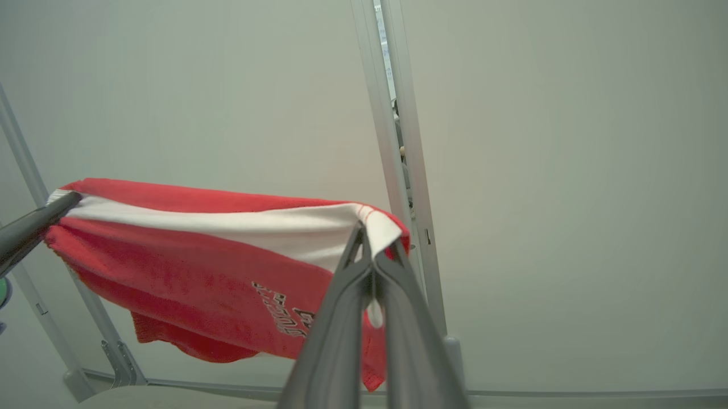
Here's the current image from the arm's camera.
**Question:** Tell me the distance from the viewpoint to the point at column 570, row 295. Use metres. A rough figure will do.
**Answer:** I'd say 0.51 m.

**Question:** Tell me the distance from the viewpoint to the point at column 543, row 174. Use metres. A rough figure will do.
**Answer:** I'd say 0.47 m.

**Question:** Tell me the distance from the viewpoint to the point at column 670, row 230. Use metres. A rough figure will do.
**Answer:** I'd say 0.44 m.

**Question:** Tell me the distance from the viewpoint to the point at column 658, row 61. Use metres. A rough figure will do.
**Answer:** I'd say 0.39 m.

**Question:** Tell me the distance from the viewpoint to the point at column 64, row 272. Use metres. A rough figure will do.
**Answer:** I'd say 0.75 m.

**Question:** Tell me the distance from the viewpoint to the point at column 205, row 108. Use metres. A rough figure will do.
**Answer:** I'd say 0.56 m.

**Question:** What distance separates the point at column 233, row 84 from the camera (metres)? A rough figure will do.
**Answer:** Around 0.54 m.

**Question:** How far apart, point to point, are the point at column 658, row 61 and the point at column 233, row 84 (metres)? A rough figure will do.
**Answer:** It comes to 0.70 m.

